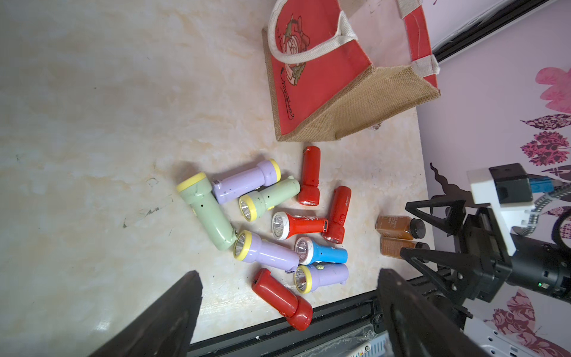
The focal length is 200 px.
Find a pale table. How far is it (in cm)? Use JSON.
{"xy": [92, 123], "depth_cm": 28.3}
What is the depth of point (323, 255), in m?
0.398
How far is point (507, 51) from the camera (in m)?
0.642
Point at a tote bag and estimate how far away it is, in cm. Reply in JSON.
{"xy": [324, 80], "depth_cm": 30.4}
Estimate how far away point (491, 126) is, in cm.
65.6
